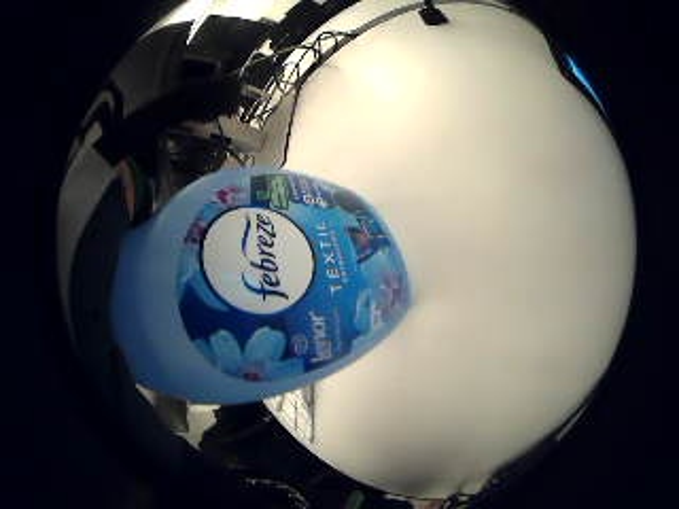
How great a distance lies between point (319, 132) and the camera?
18.4cm

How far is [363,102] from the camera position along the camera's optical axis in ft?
0.43

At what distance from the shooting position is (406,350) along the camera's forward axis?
3.62 inches

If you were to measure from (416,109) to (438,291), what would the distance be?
0.13 meters

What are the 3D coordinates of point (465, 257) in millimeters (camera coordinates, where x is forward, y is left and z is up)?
(73, -66, -7)

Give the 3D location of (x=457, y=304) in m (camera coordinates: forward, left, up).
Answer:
(0.074, -0.063, -0.033)

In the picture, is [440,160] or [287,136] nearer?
[440,160]

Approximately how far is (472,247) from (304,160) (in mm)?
217

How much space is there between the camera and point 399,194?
0.10 meters

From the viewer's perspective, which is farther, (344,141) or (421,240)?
(344,141)

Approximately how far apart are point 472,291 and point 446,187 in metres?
0.06

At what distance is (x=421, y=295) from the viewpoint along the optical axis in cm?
9.1

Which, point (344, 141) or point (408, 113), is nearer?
point (408, 113)

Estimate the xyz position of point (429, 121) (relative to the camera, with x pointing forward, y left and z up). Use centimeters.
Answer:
(8.6, -6.0, 8.8)

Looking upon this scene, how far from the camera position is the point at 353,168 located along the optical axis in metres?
0.14

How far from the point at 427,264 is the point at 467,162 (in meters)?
0.07

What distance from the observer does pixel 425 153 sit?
91 millimetres

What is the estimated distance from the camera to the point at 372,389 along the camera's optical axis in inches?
4.18

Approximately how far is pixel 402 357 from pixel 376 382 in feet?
0.13

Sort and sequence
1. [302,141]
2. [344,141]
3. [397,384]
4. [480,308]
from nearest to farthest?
[480,308] < [397,384] < [344,141] < [302,141]

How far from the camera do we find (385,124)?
11.4cm

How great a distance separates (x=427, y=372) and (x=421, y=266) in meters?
0.07

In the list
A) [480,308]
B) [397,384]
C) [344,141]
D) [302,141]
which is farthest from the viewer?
[302,141]
